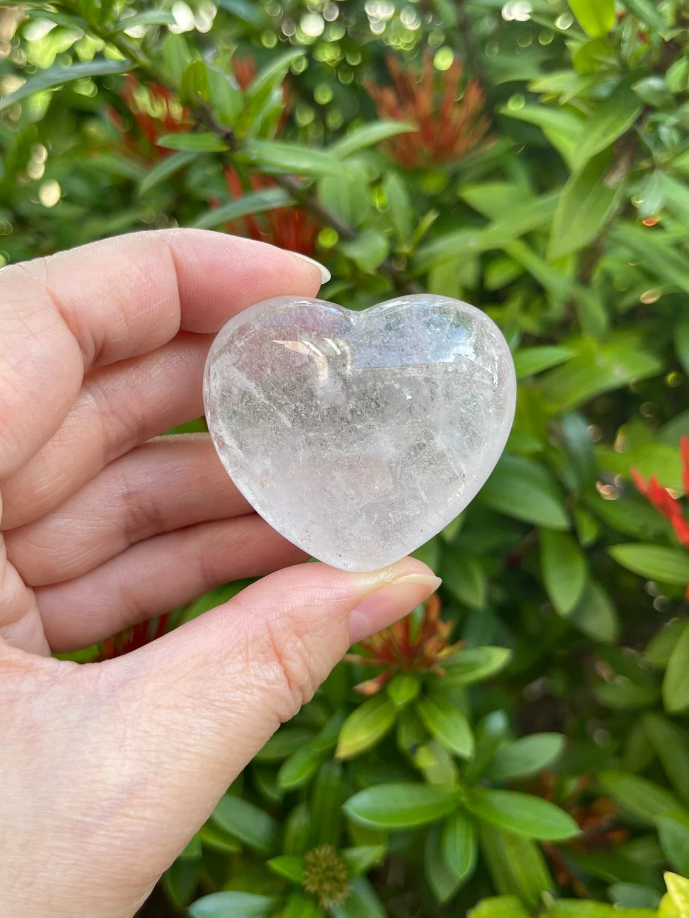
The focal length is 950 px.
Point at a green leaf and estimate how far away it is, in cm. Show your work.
Position in the image: (522, 814)
Endpoints: (466, 798), (578, 831)
Apparent size = sqrt((578 - 466)**2 + (831 - 798)**2) = 117 px
Real size ~ 4.2 cm
Depth = focal length * real size / apparent size = 950 * 4.2 / 117 = 34.1 cm
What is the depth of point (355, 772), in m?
0.381
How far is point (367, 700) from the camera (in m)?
0.370
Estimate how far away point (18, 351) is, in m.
0.315
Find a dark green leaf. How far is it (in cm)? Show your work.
Position in the image: (401, 805)
Endpoints: (344, 810), (457, 801)
Apparent size = sqrt((457 - 344)**2 + (810 - 801)**2) = 113 px
Real size ~ 4.1 cm
Depth = focal length * real size / apparent size = 950 * 4.1 / 113 = 34.5 cm
